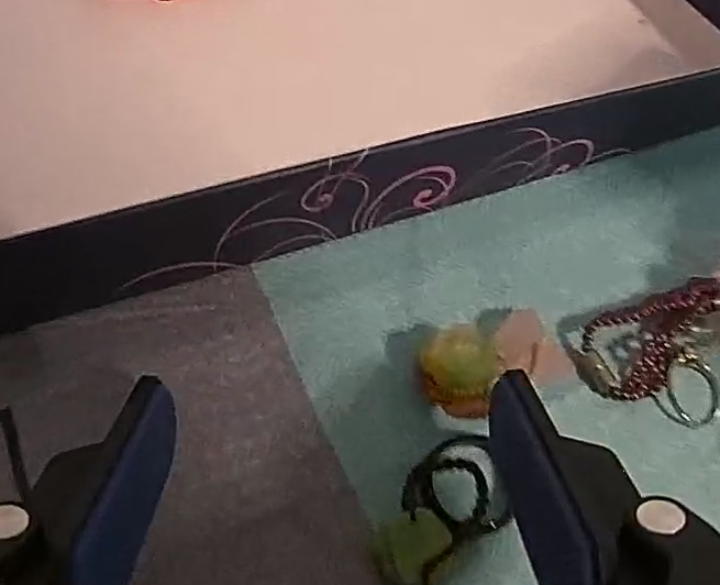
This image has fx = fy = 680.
[request] Compared to the point at (x=56, y=565), how much farther from the lens is the point at (x=489, y=261) in millimeters?
[reply] Roughly 95 mm.
[request] What's the z-distance of the point at (x=344, y=114) from the camera in millimeters?
[reply] Roughly 188 mm.
[request] Say the depth of the point at (x=425, y=445). Answer in millimeters.
[reply] Roughly 140 mm.
[request] The point at (x=56, y=565) from the point at (x=425, y=445), distance in millimeters?
[reply] Roughly 84 mm.
[request] Give me the depth of the point at (x=91, y=58). Answer in millimeters.
[reply] Roughly 187 mm.
[request] If I'm looking through this camera, how far away is the point at (x=112, y=439) in millimeters?
[reply] Roughly 98 mm.
[request] Depth reading at the point at (x=66, y=508) in millimeters?
[reply] Roughly 82 mm.
